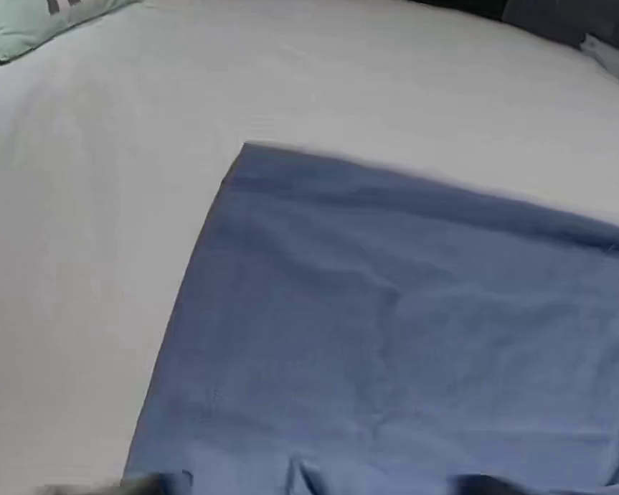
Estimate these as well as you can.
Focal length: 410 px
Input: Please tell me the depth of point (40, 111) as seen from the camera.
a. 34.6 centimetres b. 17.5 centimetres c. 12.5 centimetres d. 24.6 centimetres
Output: a
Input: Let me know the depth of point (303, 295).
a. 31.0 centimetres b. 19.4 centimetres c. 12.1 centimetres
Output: b
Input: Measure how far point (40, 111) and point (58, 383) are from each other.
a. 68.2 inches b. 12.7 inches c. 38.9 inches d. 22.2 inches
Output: b
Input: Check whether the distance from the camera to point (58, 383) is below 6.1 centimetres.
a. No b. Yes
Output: a
